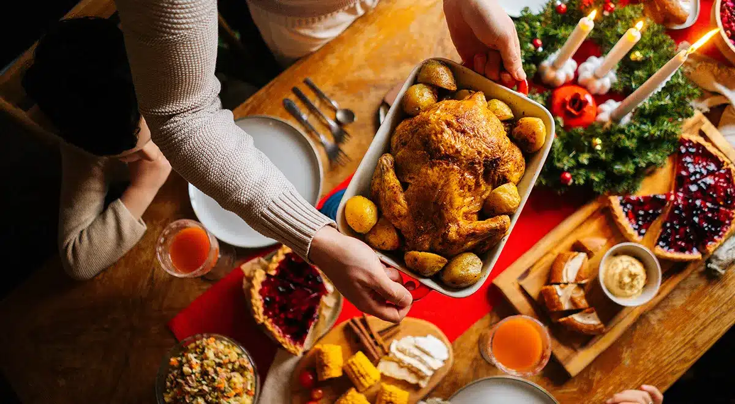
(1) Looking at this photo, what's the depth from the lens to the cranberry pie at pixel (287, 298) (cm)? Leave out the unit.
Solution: 118.2
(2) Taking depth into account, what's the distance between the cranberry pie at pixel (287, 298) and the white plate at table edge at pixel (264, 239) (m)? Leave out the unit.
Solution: 0.123
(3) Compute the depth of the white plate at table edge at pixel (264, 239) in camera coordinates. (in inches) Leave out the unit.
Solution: 47.8
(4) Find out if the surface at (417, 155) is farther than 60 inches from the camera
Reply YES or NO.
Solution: NO
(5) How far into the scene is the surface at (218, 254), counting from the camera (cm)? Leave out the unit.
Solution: 123.7
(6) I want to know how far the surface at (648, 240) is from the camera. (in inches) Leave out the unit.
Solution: 47.9
